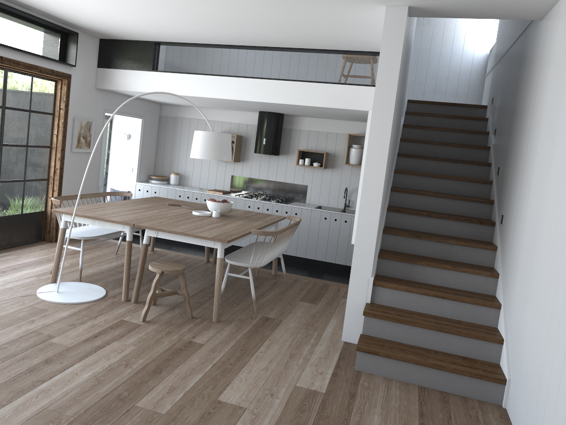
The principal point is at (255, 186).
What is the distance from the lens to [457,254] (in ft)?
14.6

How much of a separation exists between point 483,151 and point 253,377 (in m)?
3.85

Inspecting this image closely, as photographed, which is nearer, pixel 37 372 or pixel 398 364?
pixel 37 372

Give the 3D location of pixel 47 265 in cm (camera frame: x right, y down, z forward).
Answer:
(-233, 89, 549)

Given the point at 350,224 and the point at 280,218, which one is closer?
the point at 280,218

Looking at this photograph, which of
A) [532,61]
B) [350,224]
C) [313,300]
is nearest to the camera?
[532,61]

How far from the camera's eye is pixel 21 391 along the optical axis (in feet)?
9.44

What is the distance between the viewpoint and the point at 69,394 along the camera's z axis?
2.91 metres

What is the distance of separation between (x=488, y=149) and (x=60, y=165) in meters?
5.33

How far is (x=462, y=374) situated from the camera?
3433 millimetres

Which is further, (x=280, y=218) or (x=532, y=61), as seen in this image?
(x=280, y=218)

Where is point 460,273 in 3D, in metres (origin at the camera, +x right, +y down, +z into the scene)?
(1.76, 0.74, 4.19)

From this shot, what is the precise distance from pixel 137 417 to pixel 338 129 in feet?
19.3

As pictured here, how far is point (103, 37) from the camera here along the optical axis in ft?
22.4

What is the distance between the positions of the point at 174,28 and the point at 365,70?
2.32m

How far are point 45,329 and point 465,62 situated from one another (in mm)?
6513

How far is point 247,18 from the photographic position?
16.1 ft

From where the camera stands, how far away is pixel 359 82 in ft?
19.3

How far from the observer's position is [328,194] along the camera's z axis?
790 cm

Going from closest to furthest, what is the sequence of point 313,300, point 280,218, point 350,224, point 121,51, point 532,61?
point 532,61
point 313,300
point 280,218
point 121,51
point 350,224

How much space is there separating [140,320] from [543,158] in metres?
3.31

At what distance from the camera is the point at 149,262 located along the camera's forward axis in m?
6.13

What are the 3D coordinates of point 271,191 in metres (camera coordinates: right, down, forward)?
(0.27, 0.08, 8.19)
